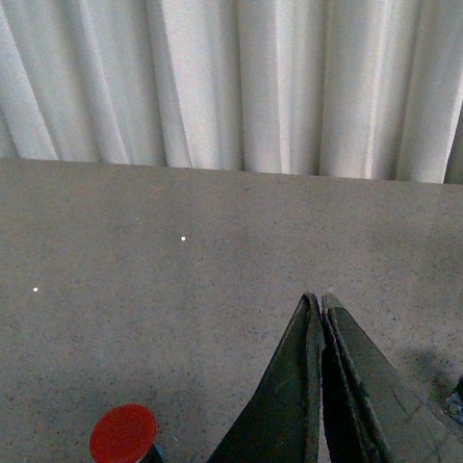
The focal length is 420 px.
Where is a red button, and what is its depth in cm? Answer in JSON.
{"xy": [125, 433], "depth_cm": 23.2}
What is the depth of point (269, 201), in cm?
63.5
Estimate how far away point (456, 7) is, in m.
0.53
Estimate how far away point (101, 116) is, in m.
0.67
